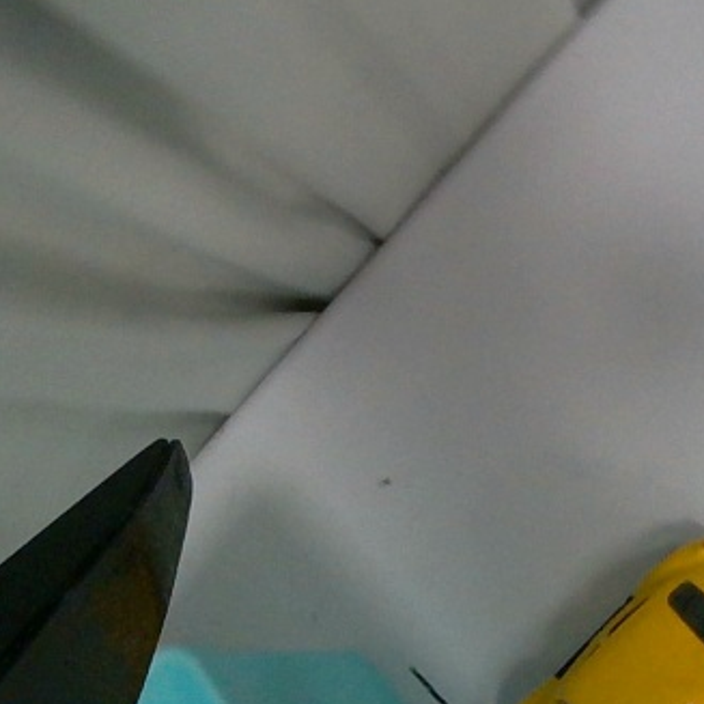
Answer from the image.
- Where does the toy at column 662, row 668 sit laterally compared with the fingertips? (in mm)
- 53mm to the right
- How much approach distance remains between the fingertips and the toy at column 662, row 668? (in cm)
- 7.6cm
